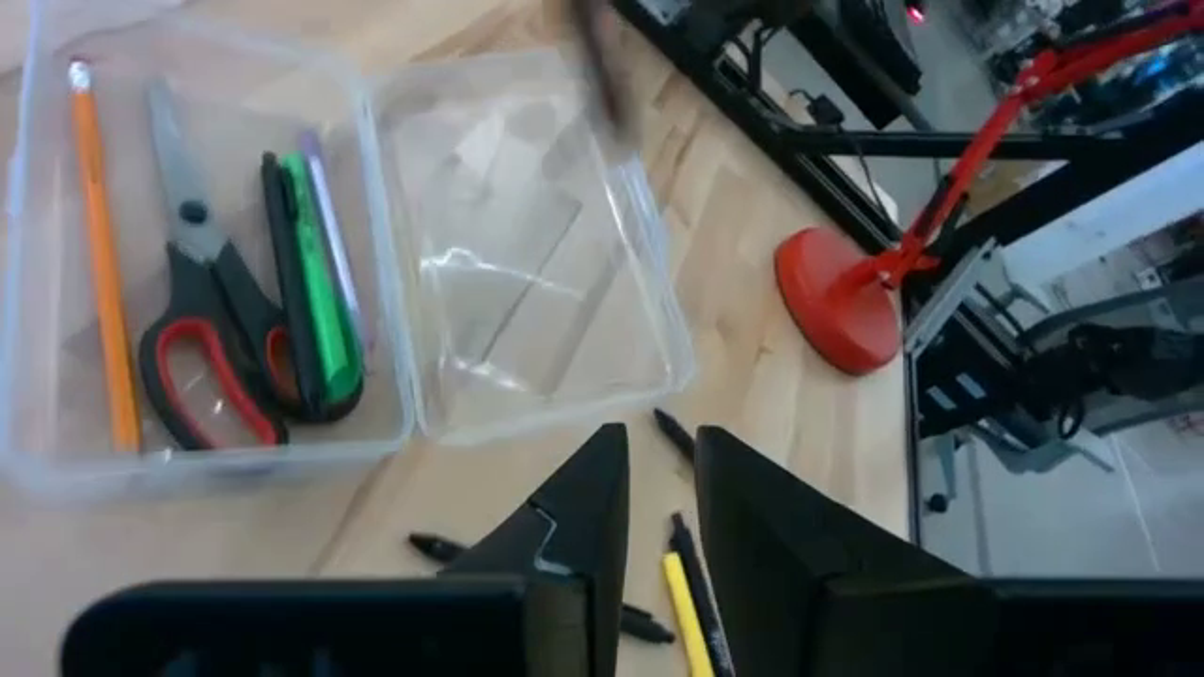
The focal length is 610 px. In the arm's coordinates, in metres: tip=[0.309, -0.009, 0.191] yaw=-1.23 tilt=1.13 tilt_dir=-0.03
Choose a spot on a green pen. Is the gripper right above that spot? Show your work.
Green pen: at (324, 283)
Where the gripper would land: (342, 635)
Error right in the image ≈ -0.049 m
Error up in the image ≈ 0.142 m
Image right, in the arm's axes = (cos(yaw), sin(yaw)) = (cos(-1.23), sin(-1.23)) = (0.334, -0.942)
Image up, in the arm's axes = (-sin(yaw), cos(yaw)) = (0.942, 0.334)
Move = error right × image right + error up × image up = -0.049 × (0.334, -0.942) + 0.142 × (0.942, 0.334) = (0.117, 0.094) m
Target = tip + move = (0.309, -0.009) + (0.117, 0.094) = (0.426, 0.085) m
Length of the move = √(0.117² + 0.094²) = 0.150 m
Lined up (within 0.02 m)? 0.150 ≥ 0.02, so no
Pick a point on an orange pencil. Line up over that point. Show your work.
Orange pencil: at (104, 264)
Where the gripper would land: (342, 635)
Error right in the image ≈ -0.124 m
Error up in the image ≈ 0.115 m
Image right, in the arm's axes = (cos(yaw), sin(yaw)) = (cos(-1.23), sin(-1.23)) = (0.334, -0.942)
Image up, in the arm's axes = (-sin(yaw), cos(yaw)) = (0.942, 0.334)
Move = error right × image right + error up × image up = -0.124 × (0.334, -0.942) + 0.115 × (0.942, 0.334) = (0.067, 0.155) m
Target = tip + move = (0.309, -0.009) + (0.067, 0.155) = (0.376, 0.146) m
Length of the move = √(0.067² + 0.155²) = 0.169 m
Lined up already (within 0.02 m)? 0.169 ≥ 0.02, so no
